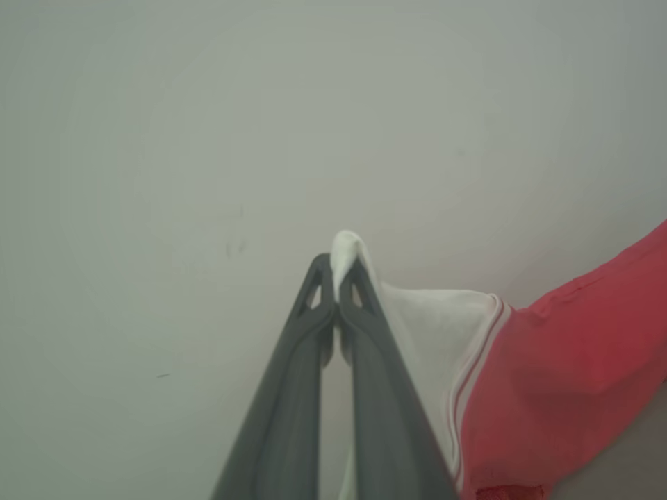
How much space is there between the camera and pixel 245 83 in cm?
30.2

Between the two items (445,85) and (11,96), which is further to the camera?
(445,85)

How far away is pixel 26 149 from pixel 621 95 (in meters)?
0.635

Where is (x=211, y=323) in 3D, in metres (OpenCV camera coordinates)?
(-0.123, 0.074, 0.349)

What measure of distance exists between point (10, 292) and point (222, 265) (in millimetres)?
186

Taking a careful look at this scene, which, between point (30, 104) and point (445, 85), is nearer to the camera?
point (30, 104)

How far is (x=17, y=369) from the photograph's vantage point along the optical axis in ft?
1.051

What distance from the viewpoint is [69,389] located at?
1.100 ft

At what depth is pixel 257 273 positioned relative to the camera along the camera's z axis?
1.137 feet

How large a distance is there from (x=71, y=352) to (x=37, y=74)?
0.248m

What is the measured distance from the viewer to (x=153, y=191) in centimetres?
30.9

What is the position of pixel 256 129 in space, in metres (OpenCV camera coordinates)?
(-0.072, -0.112, 0.314)

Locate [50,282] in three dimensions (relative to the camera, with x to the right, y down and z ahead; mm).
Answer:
(-256, 29, 309)

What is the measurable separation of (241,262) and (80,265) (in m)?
0.141

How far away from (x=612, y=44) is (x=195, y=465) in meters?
0.689

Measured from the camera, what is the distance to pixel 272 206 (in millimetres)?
334

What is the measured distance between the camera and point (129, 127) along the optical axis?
292 mm

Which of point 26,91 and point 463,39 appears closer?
point 26,91

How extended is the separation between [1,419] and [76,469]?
3.54 inches

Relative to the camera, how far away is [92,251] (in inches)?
12.21

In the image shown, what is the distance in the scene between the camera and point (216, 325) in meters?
0.350
